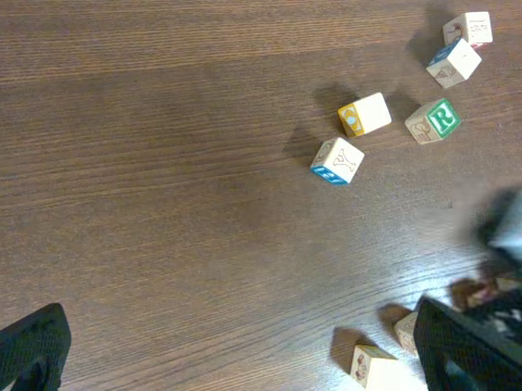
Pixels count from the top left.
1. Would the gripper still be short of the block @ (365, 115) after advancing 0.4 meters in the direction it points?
no
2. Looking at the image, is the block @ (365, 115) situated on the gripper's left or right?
right
